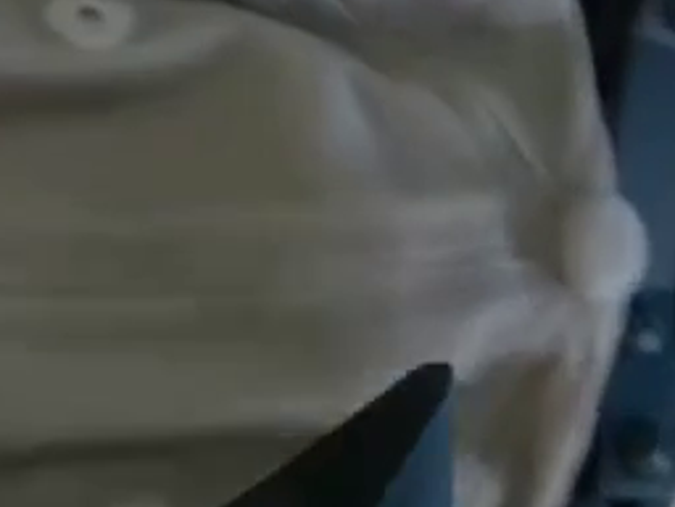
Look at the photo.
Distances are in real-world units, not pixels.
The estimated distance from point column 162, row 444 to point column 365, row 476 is 87 millimeters.
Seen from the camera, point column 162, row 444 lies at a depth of 153 millimeters.
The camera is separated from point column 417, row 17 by 139 millimeters.
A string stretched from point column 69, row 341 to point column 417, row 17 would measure 76 millimeters.
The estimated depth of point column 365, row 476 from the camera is 73 millimeters.
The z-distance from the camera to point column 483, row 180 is 143 millimeters.
